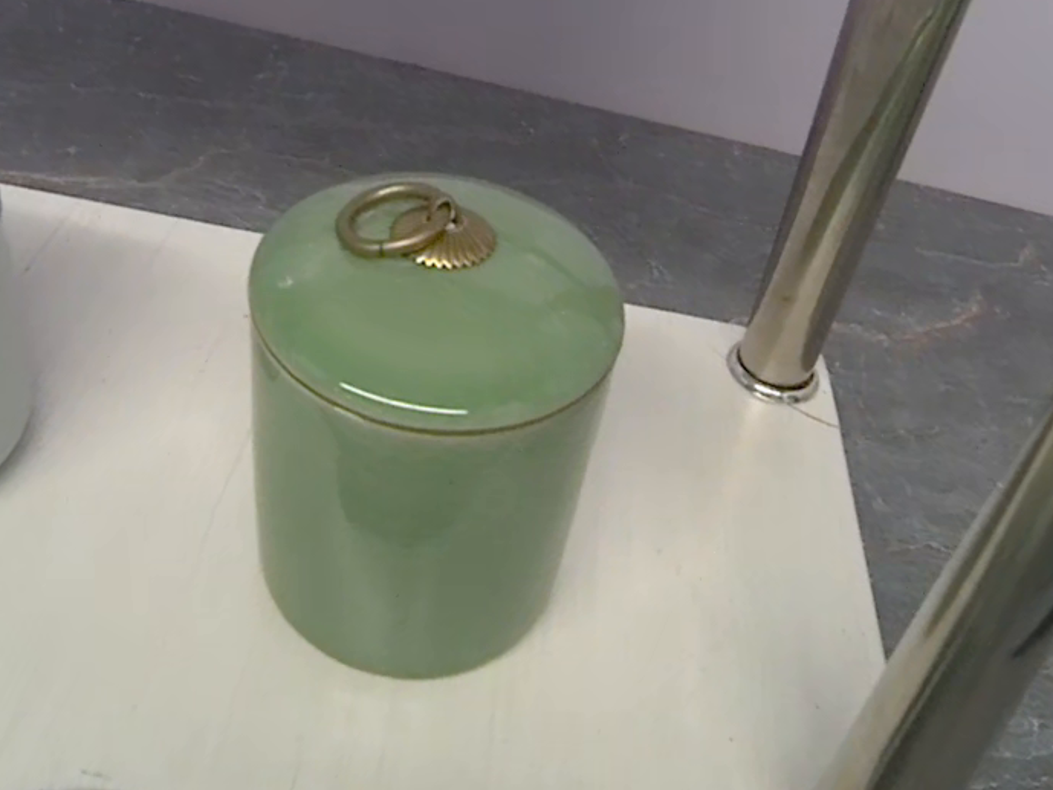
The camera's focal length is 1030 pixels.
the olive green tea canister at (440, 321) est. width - 0.07 metres
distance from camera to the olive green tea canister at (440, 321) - 0.20 metres
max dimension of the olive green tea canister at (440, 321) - 0.11 metres
